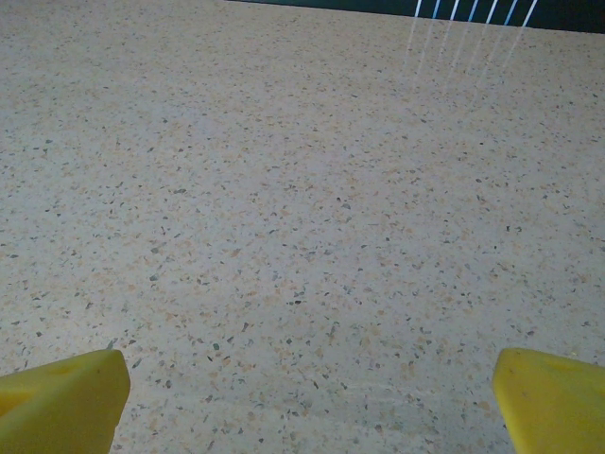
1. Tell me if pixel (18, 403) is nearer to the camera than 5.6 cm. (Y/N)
N
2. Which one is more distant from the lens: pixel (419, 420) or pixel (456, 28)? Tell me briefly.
Pixel (456, 28) is more distant.
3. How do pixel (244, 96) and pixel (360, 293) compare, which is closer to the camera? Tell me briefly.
Pixel (360, 293) is nearer the lens.
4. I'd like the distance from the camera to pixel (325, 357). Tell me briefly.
Around 16.6 cm.
